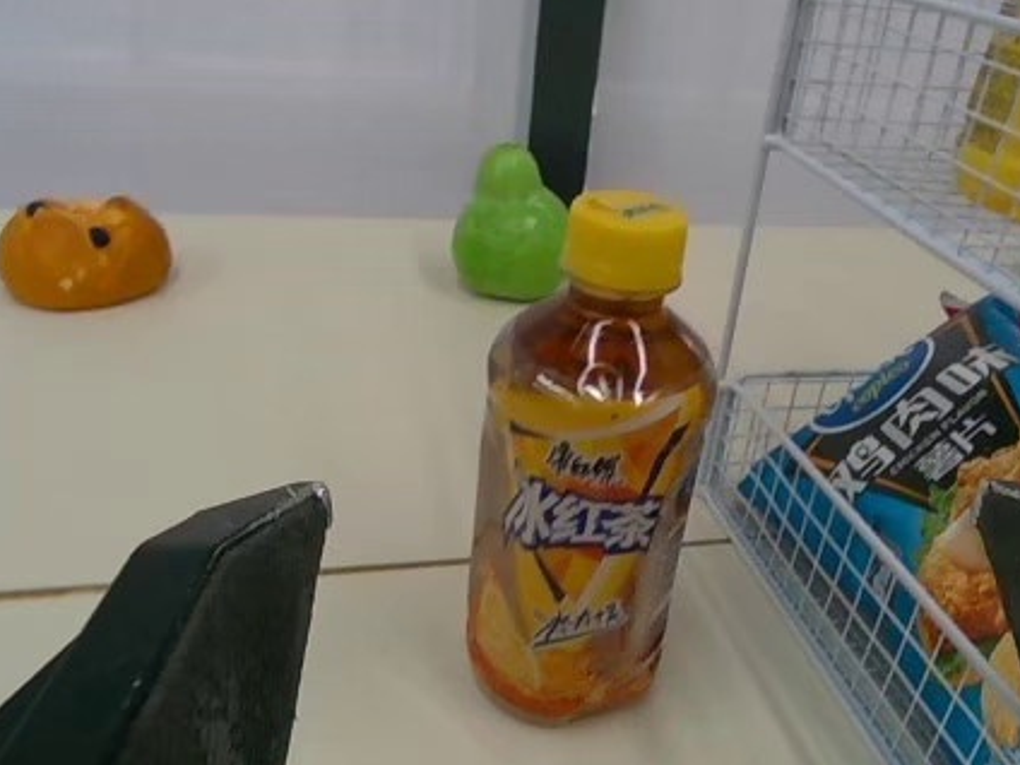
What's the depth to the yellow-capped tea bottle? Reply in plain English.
The camera is separated from the yellow-capped tea bottle by 24.6 centimeters.

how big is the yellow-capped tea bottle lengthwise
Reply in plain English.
From one end to the other, the yellow-capped tea bottle is roughly 15.5 centimeters.

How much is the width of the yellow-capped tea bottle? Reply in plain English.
The physical width of the yellow-capped tea bottle comes out to 5.8 centimeters.

